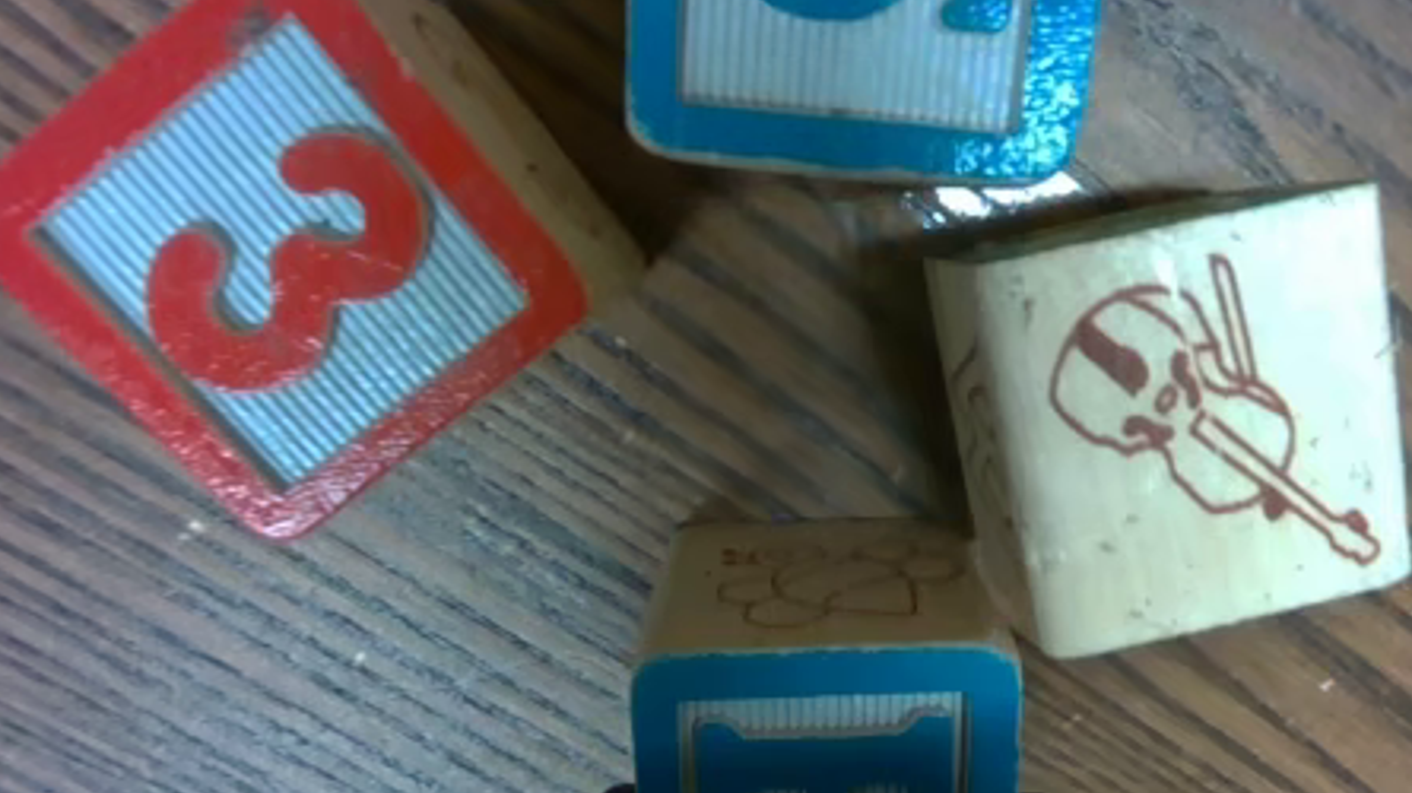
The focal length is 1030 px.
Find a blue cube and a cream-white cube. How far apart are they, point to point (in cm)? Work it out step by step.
Blue cube: at (826, 683), depth ≈ 7.8 cm
Cream-white cube: at (1166, 334), depth ≈ 7.3 cm
Gap across the image ≈ 3.5 cm
Depth gap = 7.8 - 7.3 = 0.5 cm
Straight-line distance = sqrt(gap across the image^2 + depth gap^2) = sqrt(3.5^2 + 0.5^2) = 3.5 cm
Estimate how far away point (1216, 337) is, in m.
0.073
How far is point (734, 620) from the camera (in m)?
0.082
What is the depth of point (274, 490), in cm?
7.1
